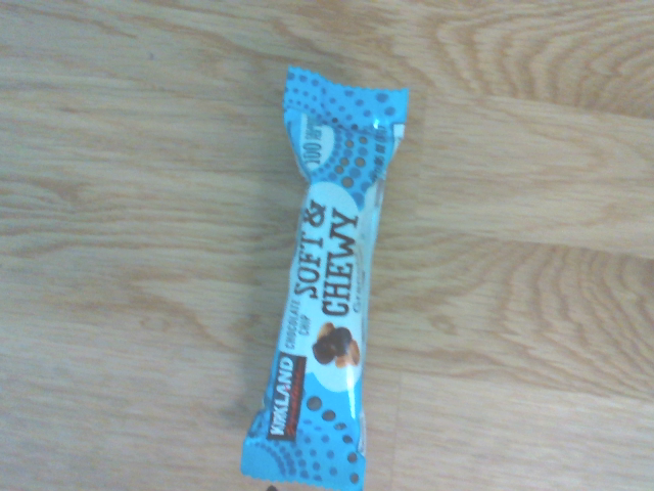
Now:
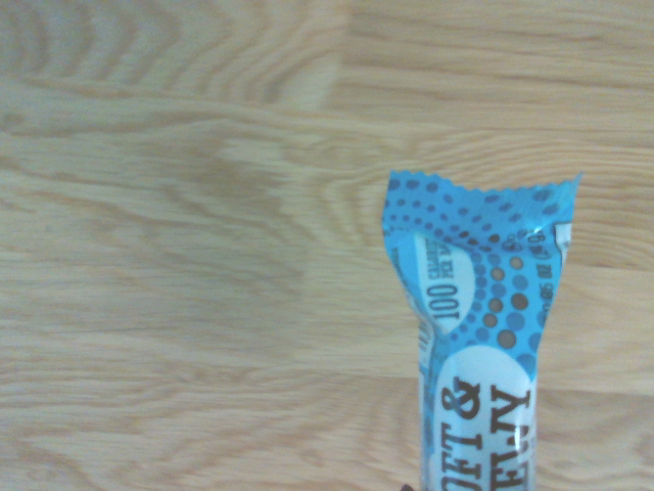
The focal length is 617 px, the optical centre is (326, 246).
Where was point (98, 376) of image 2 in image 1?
[203, 217]
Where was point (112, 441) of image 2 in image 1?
[218, 284]
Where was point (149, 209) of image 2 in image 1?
[257, 40]
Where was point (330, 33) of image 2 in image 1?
out of view
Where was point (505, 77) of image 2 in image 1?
out of view
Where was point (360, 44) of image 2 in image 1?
out of view
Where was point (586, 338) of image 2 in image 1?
out of view
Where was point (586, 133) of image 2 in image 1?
out of view
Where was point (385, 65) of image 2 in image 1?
out of view
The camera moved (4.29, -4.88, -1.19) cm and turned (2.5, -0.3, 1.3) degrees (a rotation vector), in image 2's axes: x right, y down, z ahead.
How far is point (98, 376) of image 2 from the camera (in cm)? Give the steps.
In image 1: (203, 217)
Lens distortion: small
With the camera's turn undone = (203, 217) rotated by (-2.5, 0.3, -1.3) degrees = (206, 247)
Shift in y = 247 - 376 = -129 px
Pixels from centre = 247 - 246 = 1 px
Depth = (focal length · move down - pixels from centre · move ahead) / shift = (617 · (-4.88) - 1 · (-1.19)) / (-129) = (-3010.96 - (-1.19)) / (-129) = -3009.77 / (-129) = 23.3 cm
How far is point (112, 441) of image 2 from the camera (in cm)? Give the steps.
In image 1: (218, 284)
Lens distortion: small
With the camera's turn undone = (218, 284) rotated by (-2.5, 0.3, -1.3) degrees = (222, 313)
Shift in y = 313 - 441 = -128 px
Pixels from centre = 313 - 246 = 67 px
Depth = (focal length · move down - pixels from centre · move ahead) / shift = (617 · (-4.88) - 67 · (-1.19)) / (-128) = (-3010.96 - (-79.73)) / (-128) = -2931.23 / (-128) = 22.9 cm
